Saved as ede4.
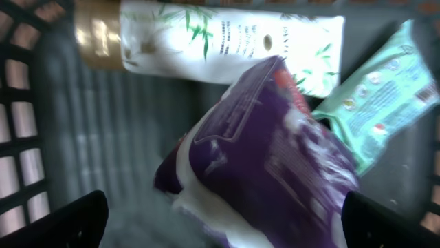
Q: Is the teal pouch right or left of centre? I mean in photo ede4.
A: Right
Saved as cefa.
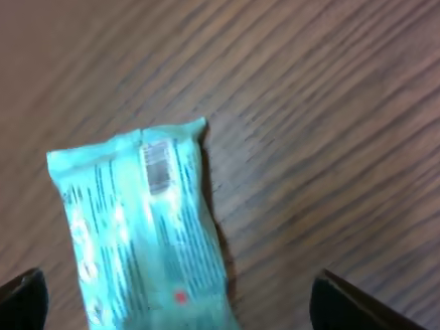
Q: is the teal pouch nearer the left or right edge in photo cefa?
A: Left
